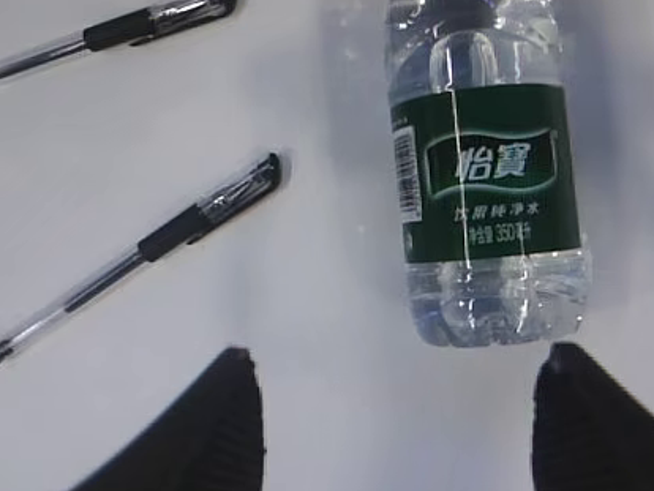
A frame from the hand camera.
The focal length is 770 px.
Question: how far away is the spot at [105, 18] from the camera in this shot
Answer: 13.1 inches

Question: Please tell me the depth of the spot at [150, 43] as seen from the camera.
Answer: 12.9 inches

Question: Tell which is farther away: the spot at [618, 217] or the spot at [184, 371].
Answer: the spot at [184, 371]

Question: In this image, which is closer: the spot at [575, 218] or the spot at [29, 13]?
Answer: the spot at [575, 218]

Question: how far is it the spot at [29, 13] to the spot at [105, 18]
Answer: 1.4 inches

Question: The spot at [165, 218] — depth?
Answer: 12.9 inches

